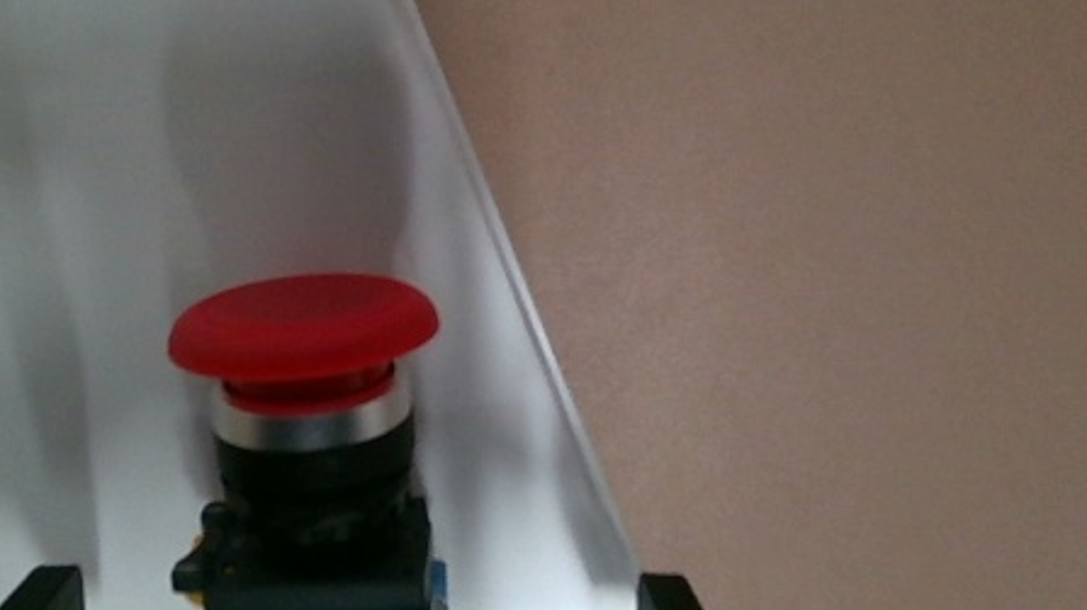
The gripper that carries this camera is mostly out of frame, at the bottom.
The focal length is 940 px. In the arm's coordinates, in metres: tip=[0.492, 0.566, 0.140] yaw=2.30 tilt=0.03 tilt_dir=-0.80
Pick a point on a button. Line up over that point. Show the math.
Button: pixel (307, 518)
Spot straight below the gripper: (369, 596)
Gap right in the image ≈ -0.006 m
Gap up in the image ≈ 0.026 m
Image right, in the arm's axes = (cos(yaw), sin(yaw)) = (cos(2.30), sin(2.30)) = (-0.666, 0.746)
Image up, in the arm's axes = (-sin(yaw), cos(yaw)) = (-0.746, -0.666)
Move = gap right * image right + gap up * image up = -0.006 * (-0.666, 0.746) + 0.026 * (-0.746, -0.666) = (-0.015, -0.022) m
Target = tip + move = (0.492, 0.566) + (-0.015, -0.022) = (0.477, 0.544) m
Length of the move = sqrt((-0.015)^2 + (-0.022)^2) = 0.027 m
Lined up to begin with (within 0.02 m)? 0.027 >= 0.02, so no
